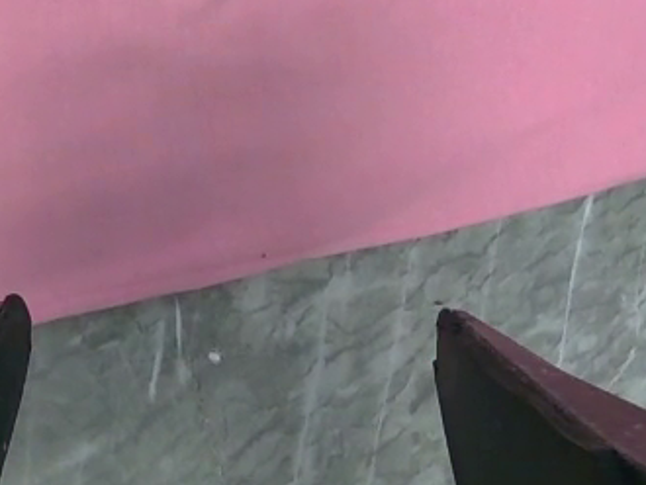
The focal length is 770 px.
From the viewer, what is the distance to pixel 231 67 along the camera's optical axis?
0.722 ft

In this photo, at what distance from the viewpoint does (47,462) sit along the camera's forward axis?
215 mm

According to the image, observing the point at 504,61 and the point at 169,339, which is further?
the point at 504,61

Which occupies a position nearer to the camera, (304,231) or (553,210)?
(304,231)

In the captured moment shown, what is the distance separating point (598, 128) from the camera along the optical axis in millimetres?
286

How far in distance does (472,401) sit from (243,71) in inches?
5.15

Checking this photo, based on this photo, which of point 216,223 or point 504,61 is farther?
point 504,61

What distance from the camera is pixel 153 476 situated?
23.0 cm

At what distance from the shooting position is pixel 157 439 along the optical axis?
22.9cm

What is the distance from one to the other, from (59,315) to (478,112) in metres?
0.15

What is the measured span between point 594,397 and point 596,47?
0.690ft

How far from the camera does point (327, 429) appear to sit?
0.26m

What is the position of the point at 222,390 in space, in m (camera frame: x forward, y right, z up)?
(0.236, -0.031, -0.046)

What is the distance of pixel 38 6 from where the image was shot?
193 mm

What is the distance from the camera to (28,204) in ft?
0.66

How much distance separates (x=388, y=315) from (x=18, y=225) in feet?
0.40

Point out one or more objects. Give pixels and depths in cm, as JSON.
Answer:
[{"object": "light pink t-shirt", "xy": [224, 51], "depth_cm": 21.8}]

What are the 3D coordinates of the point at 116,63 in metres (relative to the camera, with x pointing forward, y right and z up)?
(0.205, -0.057, 0.049)
